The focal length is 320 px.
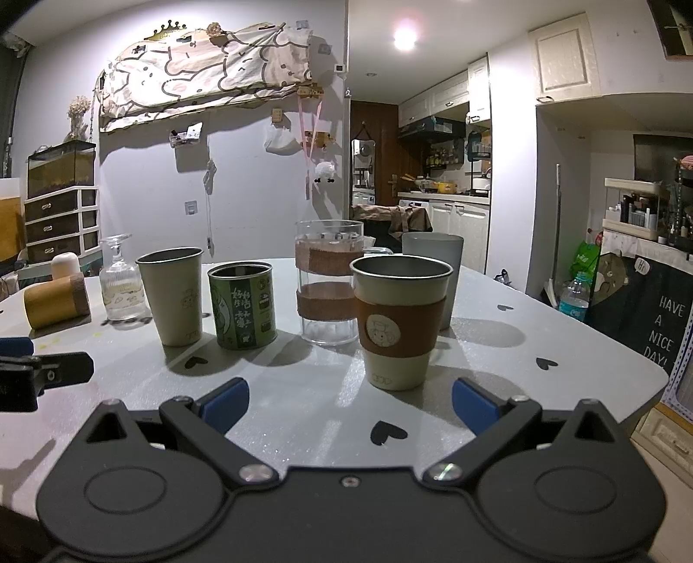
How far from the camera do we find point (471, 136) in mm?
2603

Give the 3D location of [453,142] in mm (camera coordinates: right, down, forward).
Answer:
(1006, -1602, 2875)

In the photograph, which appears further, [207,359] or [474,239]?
[474,239]

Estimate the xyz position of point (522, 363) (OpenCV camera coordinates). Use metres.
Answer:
(0.174, 0.065, 0.297)

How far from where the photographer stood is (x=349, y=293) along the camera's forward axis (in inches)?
13.01

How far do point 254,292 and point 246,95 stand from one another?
113.8 cm

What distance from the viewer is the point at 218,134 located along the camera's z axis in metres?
1.099

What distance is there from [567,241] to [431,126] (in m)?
1.707

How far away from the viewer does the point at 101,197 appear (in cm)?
102.6

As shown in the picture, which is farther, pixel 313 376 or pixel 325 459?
pixel 313 376

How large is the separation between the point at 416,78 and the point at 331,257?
8.997 ft

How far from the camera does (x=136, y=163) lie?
1034 mm

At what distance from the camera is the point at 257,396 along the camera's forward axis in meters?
0.253

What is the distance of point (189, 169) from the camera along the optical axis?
1117mm

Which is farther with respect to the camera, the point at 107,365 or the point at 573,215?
the point at 573,215

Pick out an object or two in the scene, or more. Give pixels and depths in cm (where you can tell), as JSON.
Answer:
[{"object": "sleeved cup", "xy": [401, 321], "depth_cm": 23.1}, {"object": "grey cup", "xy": [433, 256]}]

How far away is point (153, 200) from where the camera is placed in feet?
3.651

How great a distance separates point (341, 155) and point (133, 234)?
960 mm
